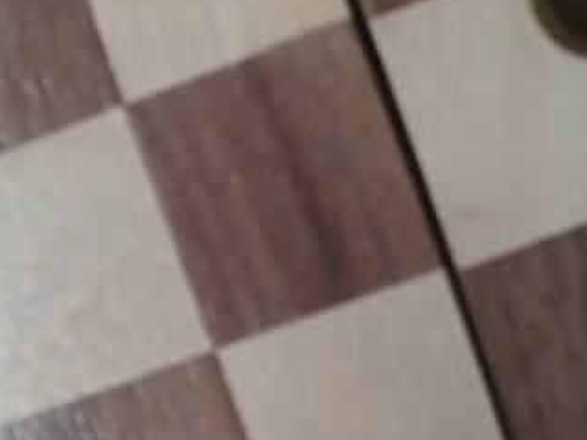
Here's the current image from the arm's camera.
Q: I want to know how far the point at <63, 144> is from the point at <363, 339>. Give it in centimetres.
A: 4.2 cm
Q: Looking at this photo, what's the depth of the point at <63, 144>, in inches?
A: 4.3 in
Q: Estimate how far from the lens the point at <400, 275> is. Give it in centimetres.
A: 10.8 cm
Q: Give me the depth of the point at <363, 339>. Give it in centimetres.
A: 10.8 cm
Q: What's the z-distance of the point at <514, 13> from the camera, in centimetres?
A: 10.7 cm
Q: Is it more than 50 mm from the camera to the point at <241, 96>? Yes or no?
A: Yes
